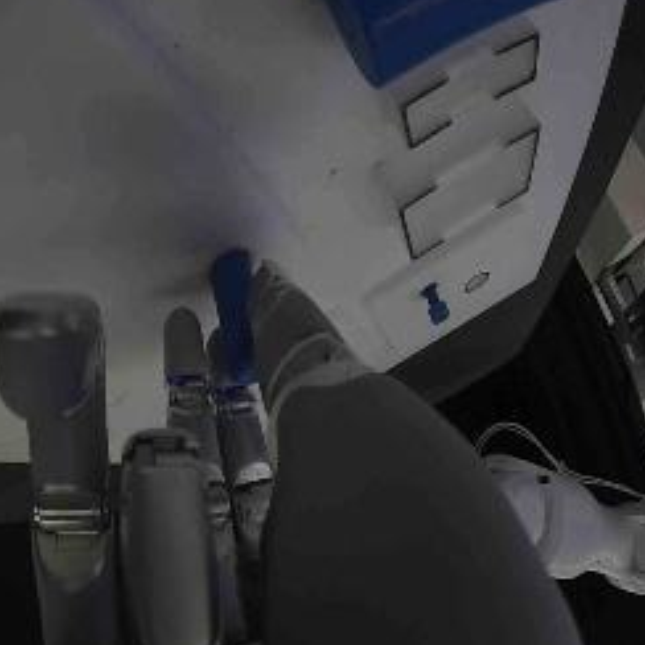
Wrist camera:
How far into the scene is the spot at x=51, y=151, counting from the camera, in millimetres?

70 millimetres

Say the depth of the spot at x=619, y=458. Give it in millimetres.

1047 millimetres

Estimate the distance that separates the spot at x=51, y=151 and the spot at x=83, y=194. Give it in millimetres.

14 millimetres

Work out how far the spot at x=133, y=120 is from the camera's viewpoint. Give it in millimetres.

78 millimetres

Work out how far the spot at x=617, y=434 is from the camera's viewpoint. Give it in millimetres.

1087 millimetres

Identify whichever of the spot at x=83, y=194 and the spot at x=411, y=154 lies farther from the camera.

the spot at x=411, y=154

Could you check if the spot at x=601, y=424 is closer to the camera than 2000 millimetres?

yes

How distant is the spot at x=411, y=154 from the spot at x=133, y=120, in millimetres?

92 millimetres

